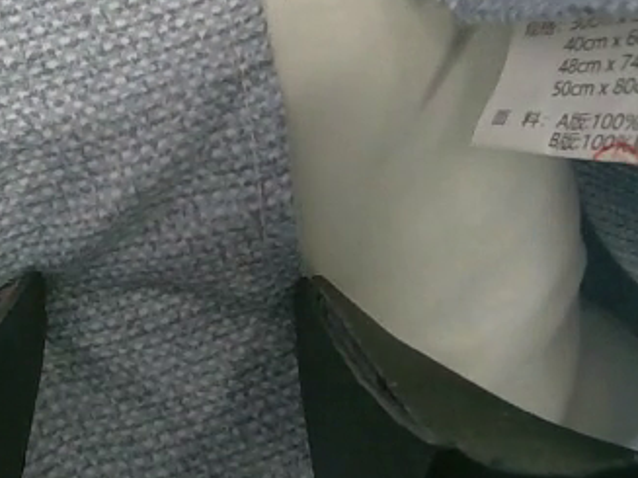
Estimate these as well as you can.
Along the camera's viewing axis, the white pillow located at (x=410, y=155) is 0.16 metres out.
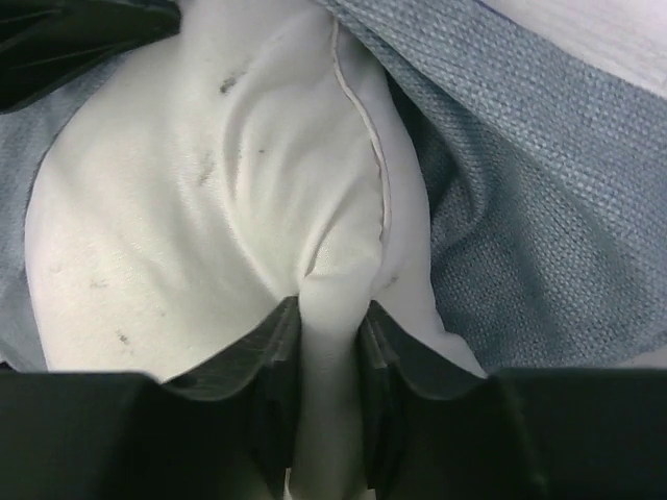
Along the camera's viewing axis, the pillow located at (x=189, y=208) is 0.16 metres out.
